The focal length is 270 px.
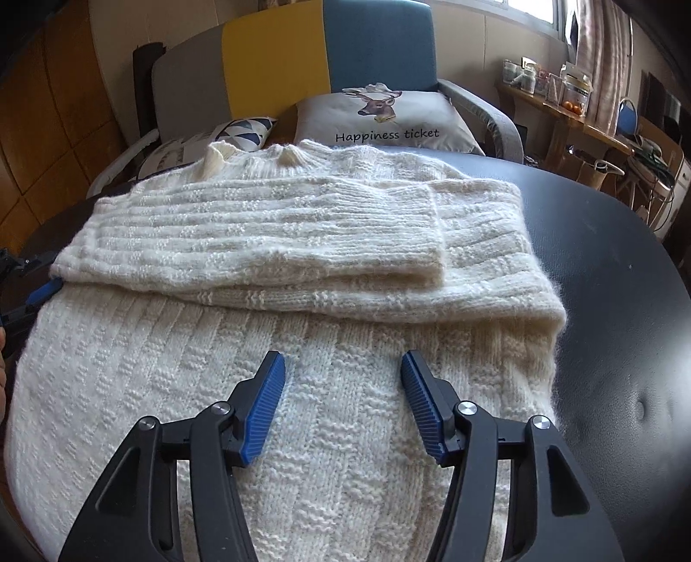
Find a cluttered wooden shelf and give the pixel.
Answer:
(560, 103)

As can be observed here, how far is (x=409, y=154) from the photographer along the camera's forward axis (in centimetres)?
22.5

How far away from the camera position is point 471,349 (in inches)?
4.48

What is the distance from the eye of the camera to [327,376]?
115mm

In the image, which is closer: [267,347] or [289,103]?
[267,347]

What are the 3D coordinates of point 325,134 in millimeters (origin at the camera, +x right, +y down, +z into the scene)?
(-41, -412, 625)

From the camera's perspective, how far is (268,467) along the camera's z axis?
0.089 metres

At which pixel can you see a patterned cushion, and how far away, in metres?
[241, 130], 0.671 metres

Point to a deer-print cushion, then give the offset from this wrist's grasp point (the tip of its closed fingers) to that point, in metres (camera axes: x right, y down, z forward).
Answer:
(379, 116), offset (0.101, -0.499, 0.476)

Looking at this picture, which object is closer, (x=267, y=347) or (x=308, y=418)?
(x=308, y=418)

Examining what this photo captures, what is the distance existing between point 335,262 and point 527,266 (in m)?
0.103

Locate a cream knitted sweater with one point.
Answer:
[277, 268]

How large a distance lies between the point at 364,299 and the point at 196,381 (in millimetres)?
97

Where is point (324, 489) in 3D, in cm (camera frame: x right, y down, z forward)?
(-0.7, 7.8, 8.3)

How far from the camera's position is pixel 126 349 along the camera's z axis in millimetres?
130

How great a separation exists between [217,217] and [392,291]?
0.448ft

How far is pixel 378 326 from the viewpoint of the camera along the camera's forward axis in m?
0.128

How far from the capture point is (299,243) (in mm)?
149

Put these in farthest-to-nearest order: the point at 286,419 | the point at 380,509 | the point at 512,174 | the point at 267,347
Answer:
the point at 512,174
the point at 267,347
the point at 286,419
the point at 380,509

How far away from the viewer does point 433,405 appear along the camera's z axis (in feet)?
0.262

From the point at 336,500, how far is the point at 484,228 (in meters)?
0.160
